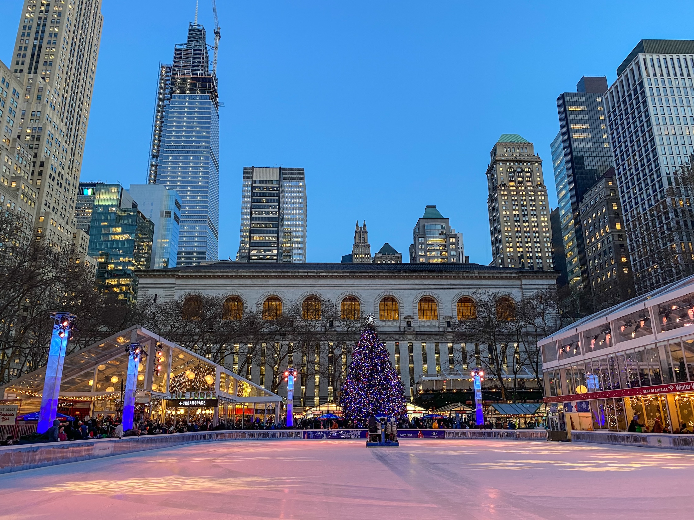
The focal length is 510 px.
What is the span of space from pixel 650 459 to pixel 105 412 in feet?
115

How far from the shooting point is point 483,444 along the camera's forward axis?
28.6 meters

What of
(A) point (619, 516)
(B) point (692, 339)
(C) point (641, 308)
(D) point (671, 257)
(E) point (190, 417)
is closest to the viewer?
(A) point (619, 516)

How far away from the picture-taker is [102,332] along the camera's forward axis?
59125mm

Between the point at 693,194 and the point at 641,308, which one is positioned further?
the point at 693,194

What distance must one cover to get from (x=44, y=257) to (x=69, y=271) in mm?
3116

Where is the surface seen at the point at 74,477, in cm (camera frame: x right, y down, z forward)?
(-712, 569, 1343)

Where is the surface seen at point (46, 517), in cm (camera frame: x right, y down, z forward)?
(-466, 401, 798)

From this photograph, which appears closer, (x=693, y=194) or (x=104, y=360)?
(x=104, y=360)

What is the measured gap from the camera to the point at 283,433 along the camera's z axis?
39.9 m

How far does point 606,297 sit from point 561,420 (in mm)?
38038

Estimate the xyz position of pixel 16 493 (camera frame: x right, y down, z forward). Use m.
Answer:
(-6.72, 4.76, 10.45)

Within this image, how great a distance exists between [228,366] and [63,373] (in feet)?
145

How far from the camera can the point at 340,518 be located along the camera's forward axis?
7867 millimetres

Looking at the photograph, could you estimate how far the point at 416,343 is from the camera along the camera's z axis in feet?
250

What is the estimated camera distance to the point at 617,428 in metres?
31.4

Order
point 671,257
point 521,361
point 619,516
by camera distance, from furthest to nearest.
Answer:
point 521,361
point 671,257
point 619,516

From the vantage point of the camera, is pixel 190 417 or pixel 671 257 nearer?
pixel 190 417

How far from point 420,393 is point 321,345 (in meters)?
14.1

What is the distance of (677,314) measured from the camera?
26.9 meters

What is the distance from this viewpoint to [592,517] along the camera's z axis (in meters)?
7.81

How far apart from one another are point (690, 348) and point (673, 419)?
3.99 meters

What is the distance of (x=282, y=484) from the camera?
12.1 metres
